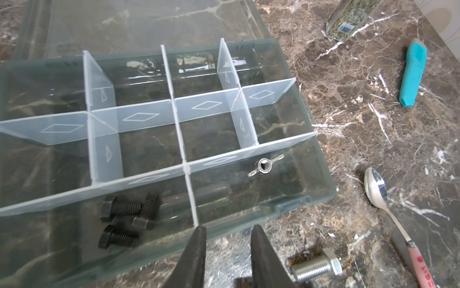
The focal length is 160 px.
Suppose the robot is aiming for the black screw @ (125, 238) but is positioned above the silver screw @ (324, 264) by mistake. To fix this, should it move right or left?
left

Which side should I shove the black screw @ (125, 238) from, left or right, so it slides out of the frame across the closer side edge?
right

